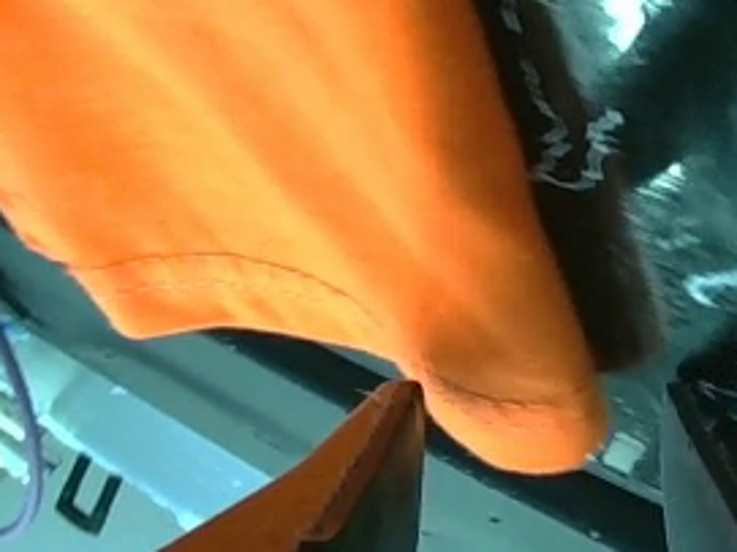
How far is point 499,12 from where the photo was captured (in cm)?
10.4

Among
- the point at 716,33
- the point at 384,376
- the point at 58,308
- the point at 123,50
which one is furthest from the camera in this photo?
the point at 58,308

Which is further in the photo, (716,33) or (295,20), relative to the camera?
(295,20)

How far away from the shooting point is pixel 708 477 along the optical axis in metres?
0.103

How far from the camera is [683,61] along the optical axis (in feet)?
0.302

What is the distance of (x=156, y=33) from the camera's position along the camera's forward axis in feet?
0.451

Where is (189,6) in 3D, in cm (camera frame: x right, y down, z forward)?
(-2.0, -3.1, 12.7)

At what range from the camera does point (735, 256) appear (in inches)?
4.35

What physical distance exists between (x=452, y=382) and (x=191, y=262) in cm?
5.4

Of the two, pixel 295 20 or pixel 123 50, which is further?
pixel 123 50

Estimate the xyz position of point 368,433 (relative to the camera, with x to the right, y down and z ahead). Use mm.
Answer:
(0, 18, 121)

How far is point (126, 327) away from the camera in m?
0.201

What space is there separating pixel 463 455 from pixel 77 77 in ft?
0.396

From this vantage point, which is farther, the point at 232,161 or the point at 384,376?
the point at 384,376

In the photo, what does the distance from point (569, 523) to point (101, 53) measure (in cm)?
14.0

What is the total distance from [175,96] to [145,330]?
0.213 ft

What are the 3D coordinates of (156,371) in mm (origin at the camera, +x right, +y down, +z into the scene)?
(-70, 32, 378)

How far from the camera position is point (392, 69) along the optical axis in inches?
4.17

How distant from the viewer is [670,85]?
3.76 inches

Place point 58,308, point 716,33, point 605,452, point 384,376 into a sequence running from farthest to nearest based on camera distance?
point 58,308, point 384,376, point 605,452, point 716,33

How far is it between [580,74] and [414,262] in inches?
1.47

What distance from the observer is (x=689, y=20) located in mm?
88

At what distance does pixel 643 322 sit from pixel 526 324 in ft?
0.055
